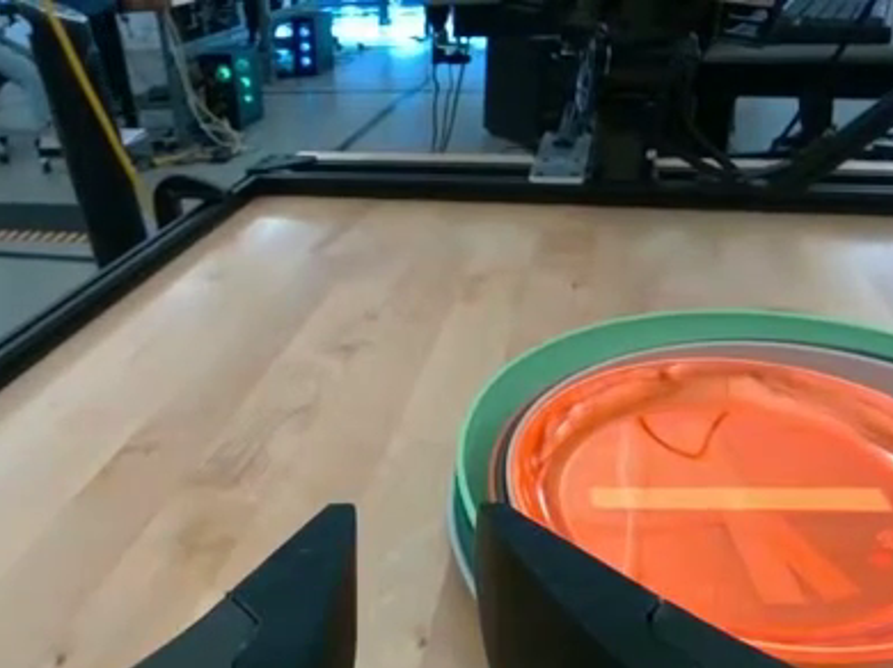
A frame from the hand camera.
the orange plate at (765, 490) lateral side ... right
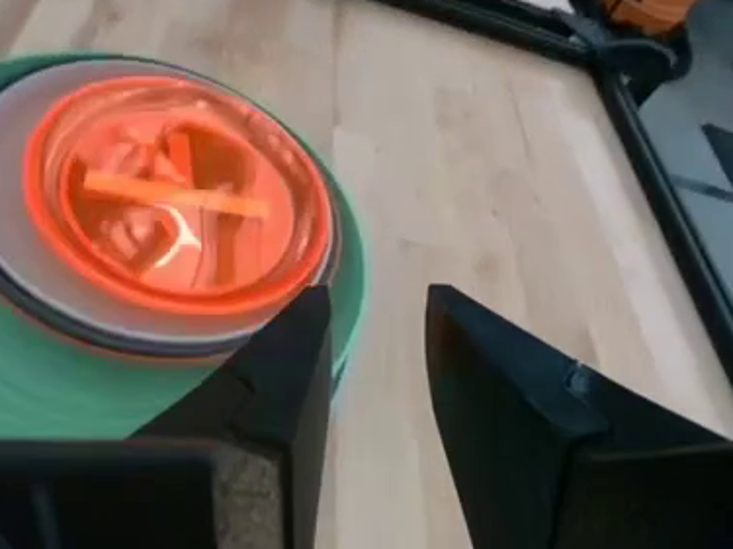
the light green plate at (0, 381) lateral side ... left
